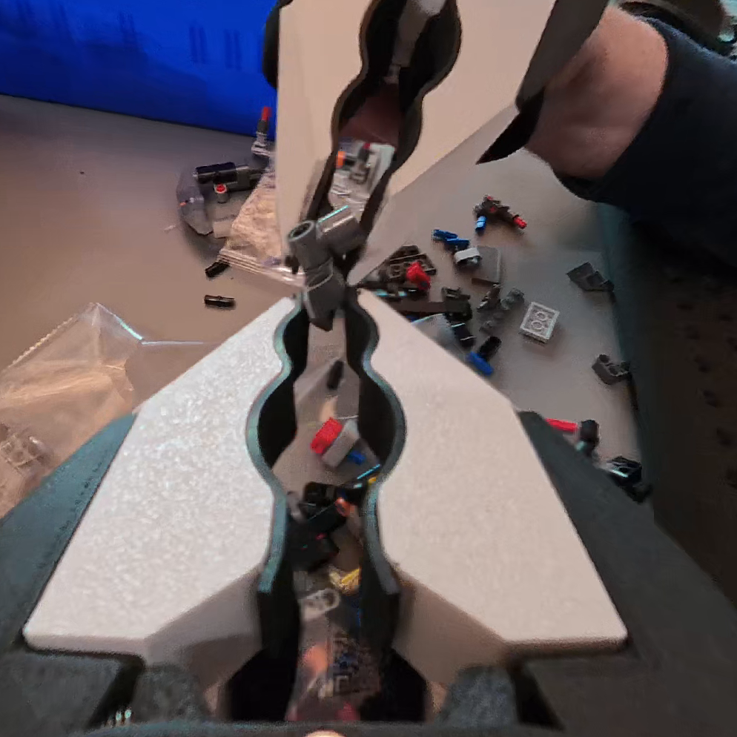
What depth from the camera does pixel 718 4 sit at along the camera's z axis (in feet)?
1.433

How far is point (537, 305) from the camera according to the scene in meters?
0.351

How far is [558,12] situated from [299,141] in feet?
0.260

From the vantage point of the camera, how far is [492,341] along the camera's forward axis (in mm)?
327

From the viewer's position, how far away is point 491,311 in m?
0.352

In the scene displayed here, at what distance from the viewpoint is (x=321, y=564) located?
24.4 centimetres

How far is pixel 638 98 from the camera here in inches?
10.85

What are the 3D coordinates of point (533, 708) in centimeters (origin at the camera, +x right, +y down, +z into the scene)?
(1.6, 3.3, 6.1)

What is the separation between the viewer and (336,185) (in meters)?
0.375

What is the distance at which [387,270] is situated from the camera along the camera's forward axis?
0.357 metres

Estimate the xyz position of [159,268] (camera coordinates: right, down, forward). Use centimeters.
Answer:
(-12.3, -6.0, 34.0)

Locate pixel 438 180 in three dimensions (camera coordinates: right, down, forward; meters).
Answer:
(0.017, -0.048, 0.150)

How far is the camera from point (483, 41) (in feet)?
0.507
